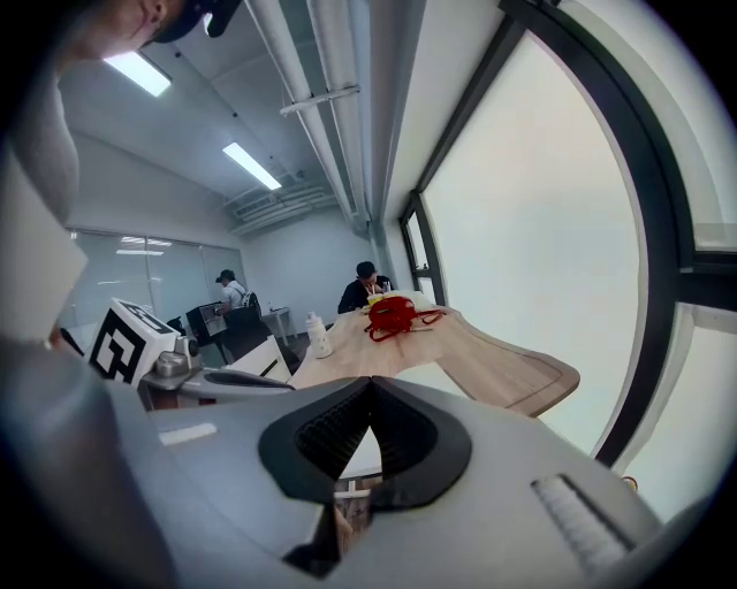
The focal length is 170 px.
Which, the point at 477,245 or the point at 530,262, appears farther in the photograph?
the point at 477,245

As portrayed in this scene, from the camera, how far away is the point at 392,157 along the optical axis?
1.082 meters

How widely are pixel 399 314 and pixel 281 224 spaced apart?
13.160 feet

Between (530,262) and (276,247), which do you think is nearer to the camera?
(530,262)

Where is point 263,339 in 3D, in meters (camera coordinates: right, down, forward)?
(-0.823, 0.381, 1.173)

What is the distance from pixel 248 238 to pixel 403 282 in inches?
150.45

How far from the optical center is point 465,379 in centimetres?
34.4

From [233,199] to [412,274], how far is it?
3.554 metres

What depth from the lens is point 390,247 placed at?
2.601m

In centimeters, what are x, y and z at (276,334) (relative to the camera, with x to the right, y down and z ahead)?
(-212.4, 99.7, 357.8)

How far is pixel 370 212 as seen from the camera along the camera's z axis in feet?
9.672

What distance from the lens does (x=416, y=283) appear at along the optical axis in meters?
2.657

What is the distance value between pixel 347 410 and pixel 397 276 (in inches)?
102.66

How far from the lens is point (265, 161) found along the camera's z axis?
2179 millimetres

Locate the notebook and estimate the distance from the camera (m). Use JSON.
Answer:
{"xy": [422, 372], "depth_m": 0.392}

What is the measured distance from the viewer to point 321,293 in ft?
12.371

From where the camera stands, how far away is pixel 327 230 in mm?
3680

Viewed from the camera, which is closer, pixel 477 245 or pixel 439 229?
pixel 477 245
